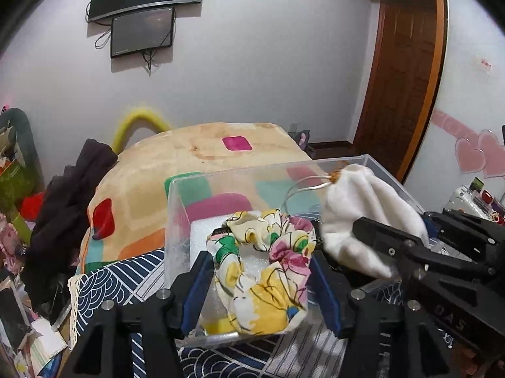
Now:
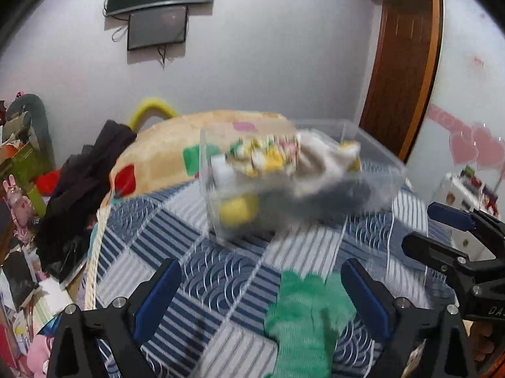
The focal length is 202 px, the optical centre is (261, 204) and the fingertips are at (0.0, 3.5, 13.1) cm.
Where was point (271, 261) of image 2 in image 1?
[273, 370]
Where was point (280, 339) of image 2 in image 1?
out of view
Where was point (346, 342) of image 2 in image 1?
out of view
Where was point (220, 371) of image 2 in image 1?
out of view
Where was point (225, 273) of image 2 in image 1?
out of view
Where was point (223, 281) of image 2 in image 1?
out of view
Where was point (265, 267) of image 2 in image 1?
[268, 375]
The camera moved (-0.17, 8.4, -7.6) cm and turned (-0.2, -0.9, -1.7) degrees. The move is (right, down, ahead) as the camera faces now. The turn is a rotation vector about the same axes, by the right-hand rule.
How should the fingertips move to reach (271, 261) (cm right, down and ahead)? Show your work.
Match in image 1: (273, 370)
Lens distortion: too large to triangulate
Depth by eye: about 20.7 cm
Right of the camera: about 1.0 cm
Down from the camera: about 6.0 cm
From the fingertips = (right, down, depth) - fingertips = (1.0, 6.0, 20.7) - (0.0, 3.5, 13.1) = (1.0, 2.5, 7.6) cm
Between the fingers? no
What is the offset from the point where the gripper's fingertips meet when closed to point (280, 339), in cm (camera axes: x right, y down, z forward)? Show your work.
Match in image 1: out of view, so can't triangulate
Depth by eye: about 13.1 cm
Right of the camera: about 1.5 cm
Down from the camera: about 10.5 cm
From the fingertips = (right, down, depth) - fingertips = (1.5, 10.5, 13.1) - (0.0, 3.5, 13.1) = (1.5, 7.0, 0.0) cm
Between the fingers? no
